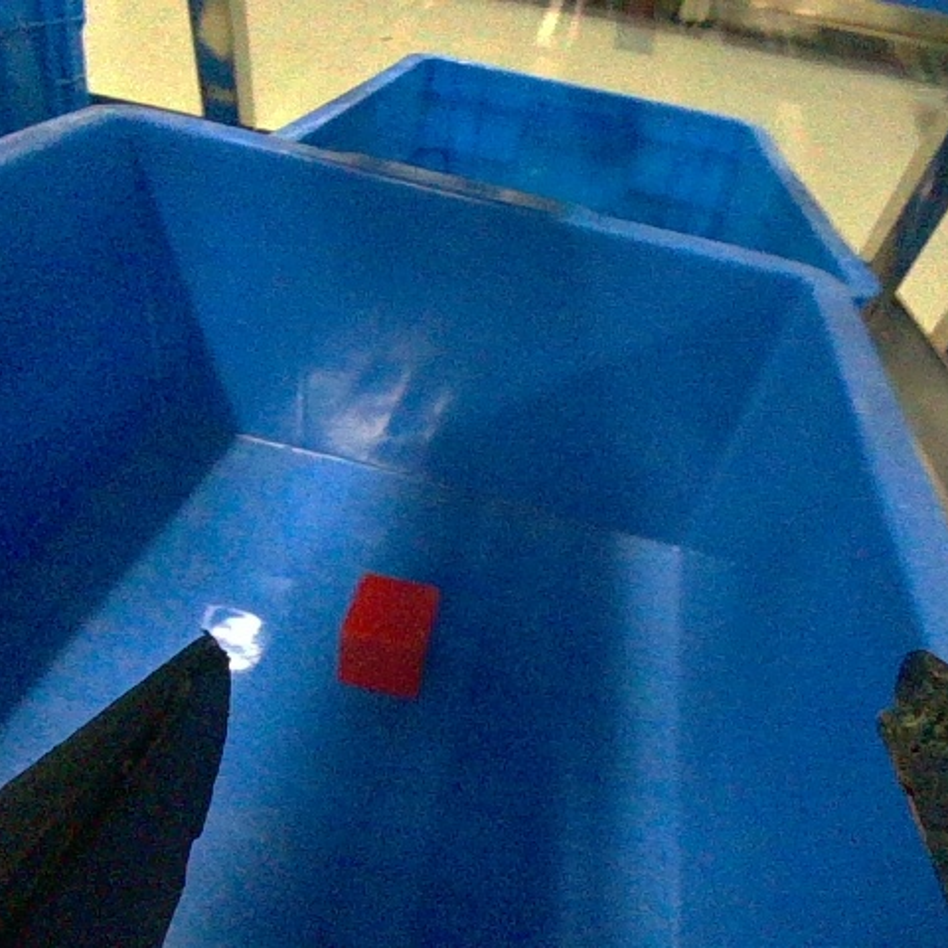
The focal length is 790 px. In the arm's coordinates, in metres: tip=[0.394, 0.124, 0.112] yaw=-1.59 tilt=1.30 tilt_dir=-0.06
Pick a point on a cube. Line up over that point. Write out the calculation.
Cube: pixel (388, 632)
Going straight down, the gripper lands: below the image
Gap right in the image ≈ -0.028 m
Gap up in the image ≈ 0.130 m
Image right, in the arm's axes = (cos(yaw), sin(yaw)) = (cos(-1.59), sin(-1.59)) = (-0.019, -1.000)
Image up, in the arm's axes = (-sin(yaw), cos(yaw)) = (1.000, -0.019)
Move = gap right × image right + gap up × image up = -0.028 × (-0.019, -1.000) + 0.130 × (1.000, -0.019) = (0.131, 0.026) m
New position = tip + move = (0.394, 0.124) + (0.131, 0.026) = (0.525, 0.150) m
Length of the move = √(0.131² + 0.026²) = 0.134 m
Lined up to begin with (within 0.02 m)? 0.134 ≥ 0.02, so no
